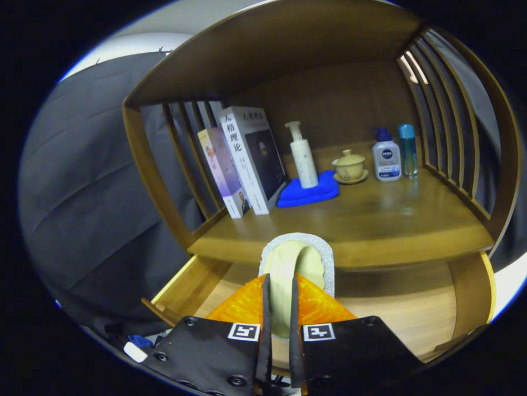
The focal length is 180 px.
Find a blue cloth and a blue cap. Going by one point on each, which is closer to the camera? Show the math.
Blue cloth: pixel (296, 196), depth ≈ 38.5 cm
Blue cap: pixel (407, 128), depth ≈ 28.7 cm
Comparison: 28.7 < 38.5
Answer: blue cap
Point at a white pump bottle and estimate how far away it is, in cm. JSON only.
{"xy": [299, 146], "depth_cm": 38.7}
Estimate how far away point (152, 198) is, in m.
0.27
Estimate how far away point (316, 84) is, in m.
0.37
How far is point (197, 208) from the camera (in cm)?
84.5
